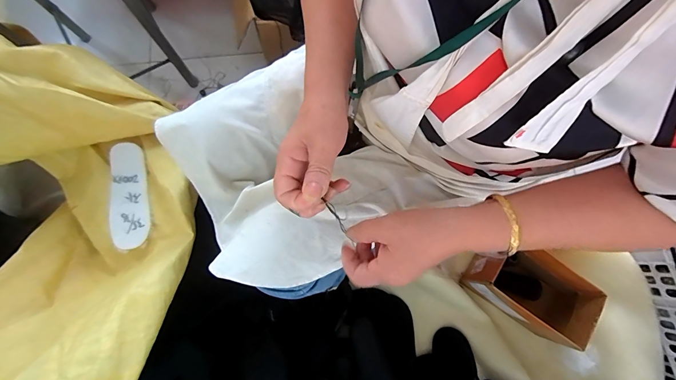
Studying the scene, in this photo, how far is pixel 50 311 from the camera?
594mm

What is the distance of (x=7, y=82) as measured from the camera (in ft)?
1.624

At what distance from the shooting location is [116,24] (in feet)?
3.607

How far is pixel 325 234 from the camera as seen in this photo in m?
0.421

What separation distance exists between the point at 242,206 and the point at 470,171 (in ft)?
1.036

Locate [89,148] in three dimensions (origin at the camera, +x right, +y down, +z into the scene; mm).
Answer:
(-468, -78, 614)

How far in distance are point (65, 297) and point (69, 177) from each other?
234 millimetres

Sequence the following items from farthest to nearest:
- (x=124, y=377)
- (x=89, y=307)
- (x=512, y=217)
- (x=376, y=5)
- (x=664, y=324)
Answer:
(x=664, y=324), (x=89, y=307), (x=124, y=377), (x=512, y=217), (x=376, y=5)

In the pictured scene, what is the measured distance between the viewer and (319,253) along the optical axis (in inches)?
16.44

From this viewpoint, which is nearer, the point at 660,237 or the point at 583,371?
the point at 660,237

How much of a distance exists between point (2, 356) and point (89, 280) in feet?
0.541

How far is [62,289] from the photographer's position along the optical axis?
62.7 centimetres

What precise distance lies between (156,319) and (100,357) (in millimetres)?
80

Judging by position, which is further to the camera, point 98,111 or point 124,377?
point 98,111

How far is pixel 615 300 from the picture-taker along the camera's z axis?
760mm

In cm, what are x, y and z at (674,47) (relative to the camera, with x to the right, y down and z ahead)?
(16.0, -6.8, 15.5)

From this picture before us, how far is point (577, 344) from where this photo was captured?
0.672 metres

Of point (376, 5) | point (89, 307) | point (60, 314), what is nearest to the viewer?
point (376, 5)

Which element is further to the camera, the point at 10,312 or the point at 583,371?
the point at 583,371

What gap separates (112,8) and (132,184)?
32.51 inches

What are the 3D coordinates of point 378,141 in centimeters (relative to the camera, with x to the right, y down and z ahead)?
(5.9, -7.0, 47.4)

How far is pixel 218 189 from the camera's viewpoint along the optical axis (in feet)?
1.636

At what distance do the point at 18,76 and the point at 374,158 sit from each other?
0.559m
